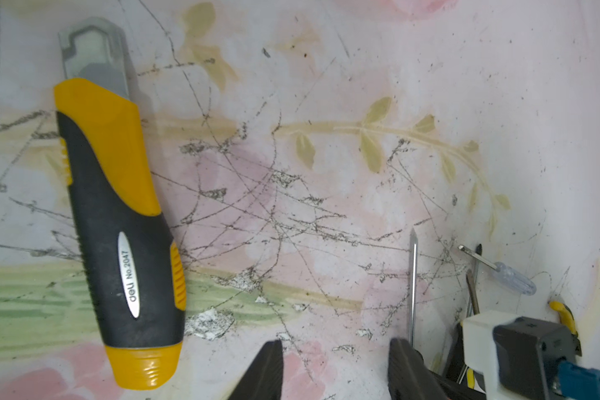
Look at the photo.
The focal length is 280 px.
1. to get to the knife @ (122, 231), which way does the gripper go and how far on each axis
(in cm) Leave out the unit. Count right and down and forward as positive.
(-9.5, -1.9, 4.3)
